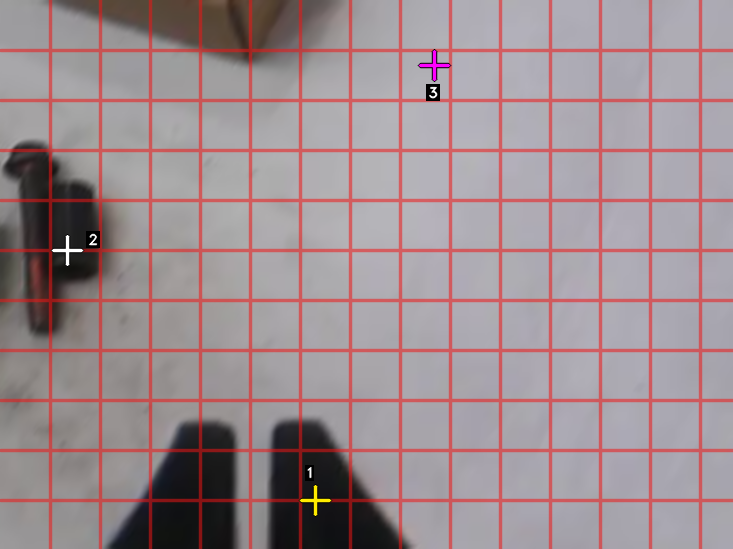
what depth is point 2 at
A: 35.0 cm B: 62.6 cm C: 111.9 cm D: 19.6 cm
A
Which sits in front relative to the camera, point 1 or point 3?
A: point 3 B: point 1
B
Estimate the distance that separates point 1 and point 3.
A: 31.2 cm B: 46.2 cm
A
